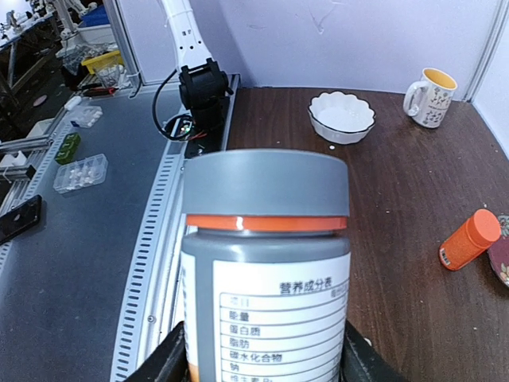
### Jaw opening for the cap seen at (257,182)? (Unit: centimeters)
1.5 centimeters

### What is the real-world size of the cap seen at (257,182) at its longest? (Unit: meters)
0.044 meters

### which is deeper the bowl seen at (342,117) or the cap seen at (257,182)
the bowl

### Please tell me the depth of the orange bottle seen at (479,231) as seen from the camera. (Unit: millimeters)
270 millimeters

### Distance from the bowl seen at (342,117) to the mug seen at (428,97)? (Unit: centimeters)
20.4 centimeters

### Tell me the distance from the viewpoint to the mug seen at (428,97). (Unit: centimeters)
48.2 centimeters

